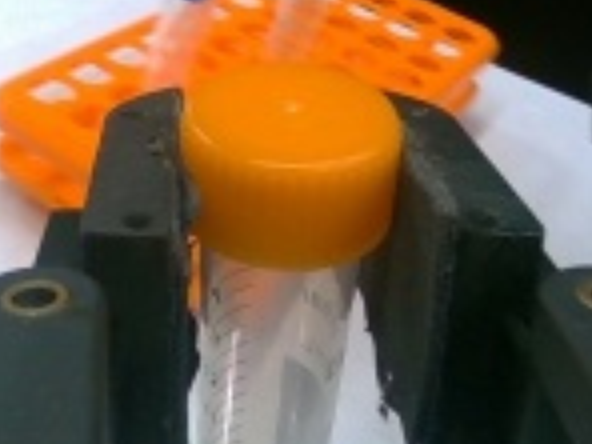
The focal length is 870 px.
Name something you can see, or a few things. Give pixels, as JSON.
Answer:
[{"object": "clear tube", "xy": [270, 410]}]

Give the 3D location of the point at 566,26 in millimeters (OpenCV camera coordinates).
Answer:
(322, -239, 1081)

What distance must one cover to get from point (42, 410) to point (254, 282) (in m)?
0.03

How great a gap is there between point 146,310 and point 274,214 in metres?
0.02

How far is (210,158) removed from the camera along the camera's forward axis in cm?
8.5

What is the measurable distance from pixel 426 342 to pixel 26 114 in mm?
257

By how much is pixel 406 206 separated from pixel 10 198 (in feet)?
0.93

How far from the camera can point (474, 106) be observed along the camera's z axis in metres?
0.49

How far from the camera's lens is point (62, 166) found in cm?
30.8

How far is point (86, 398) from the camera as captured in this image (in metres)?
0.06

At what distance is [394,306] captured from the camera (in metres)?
0.09

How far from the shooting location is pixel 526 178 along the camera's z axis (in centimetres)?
44.4

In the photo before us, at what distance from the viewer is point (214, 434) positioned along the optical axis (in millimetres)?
101

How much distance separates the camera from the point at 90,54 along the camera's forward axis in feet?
1.15

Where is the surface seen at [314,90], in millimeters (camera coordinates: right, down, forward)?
(2, -14, 94)
